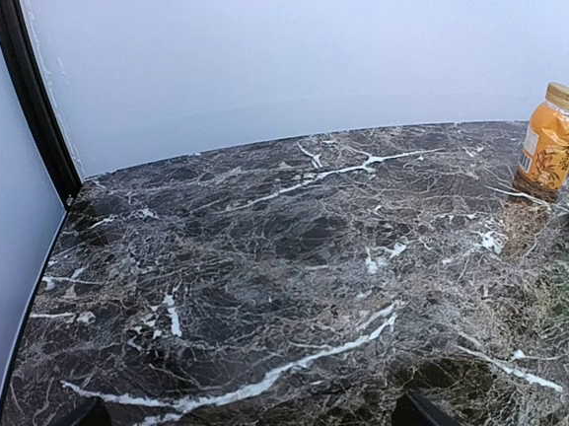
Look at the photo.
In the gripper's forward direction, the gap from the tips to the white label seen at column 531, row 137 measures 23 cm.
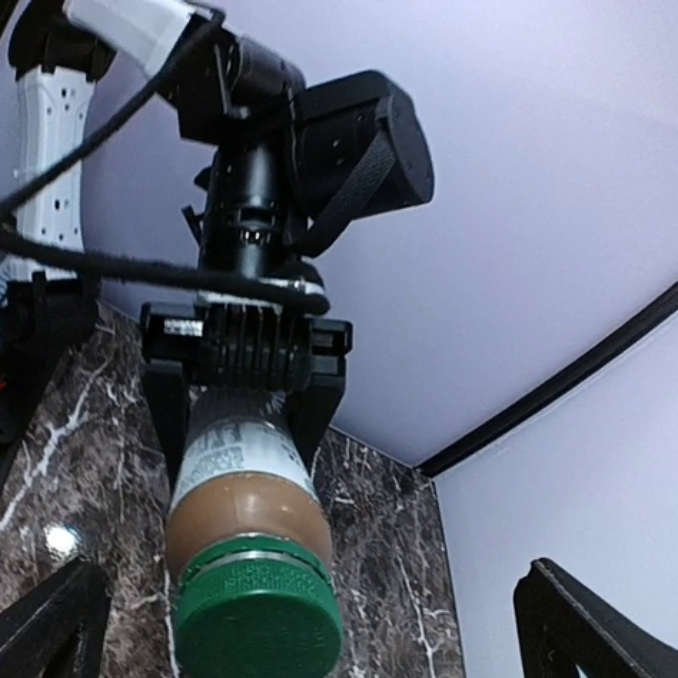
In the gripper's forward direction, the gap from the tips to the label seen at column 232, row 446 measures 6 cm.
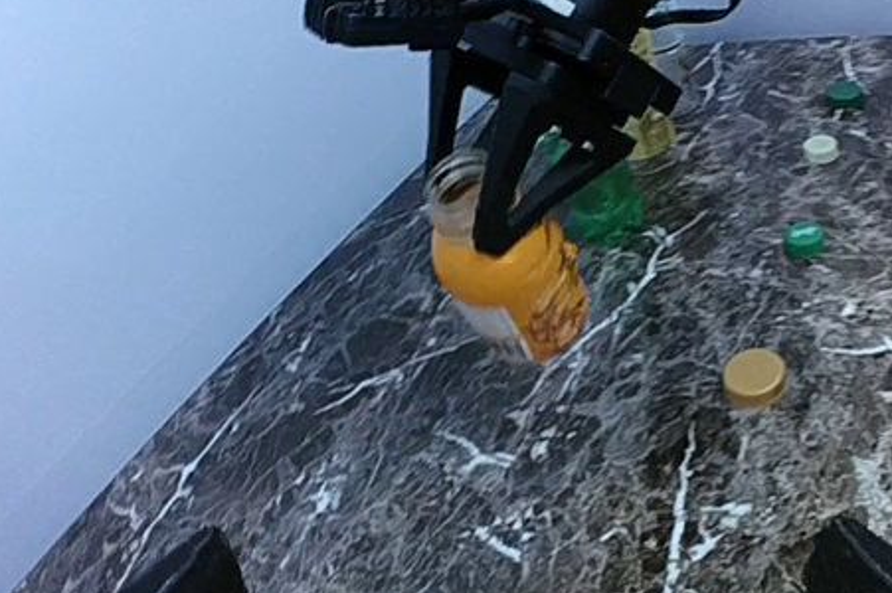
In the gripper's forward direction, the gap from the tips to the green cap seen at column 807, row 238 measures 36 cm.
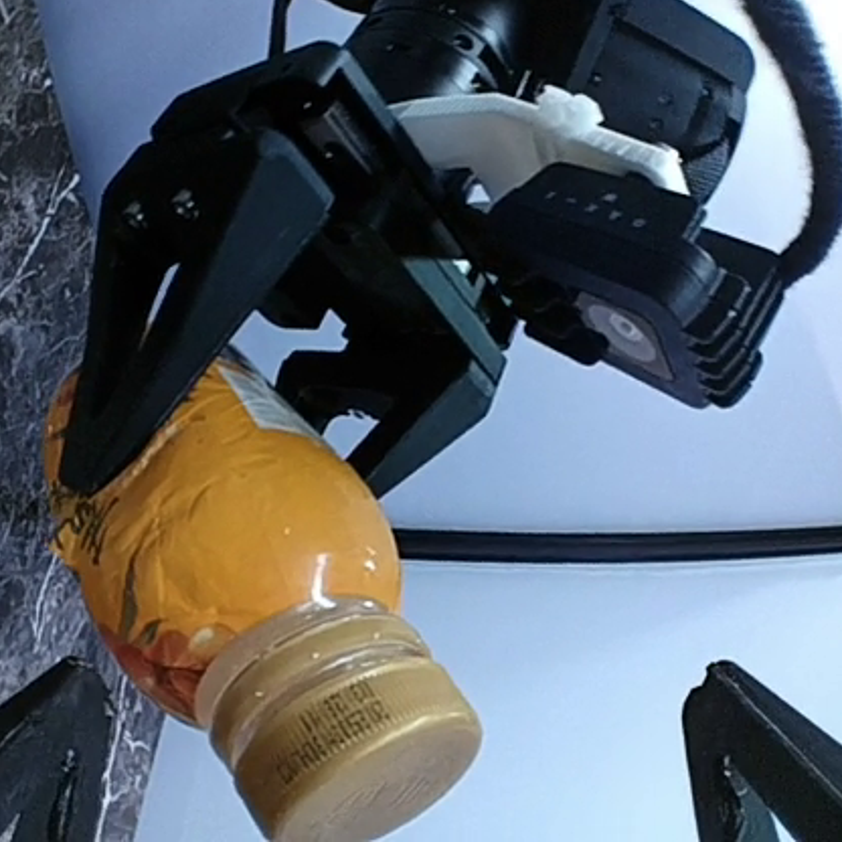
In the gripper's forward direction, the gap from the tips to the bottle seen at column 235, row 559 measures 2 cm.
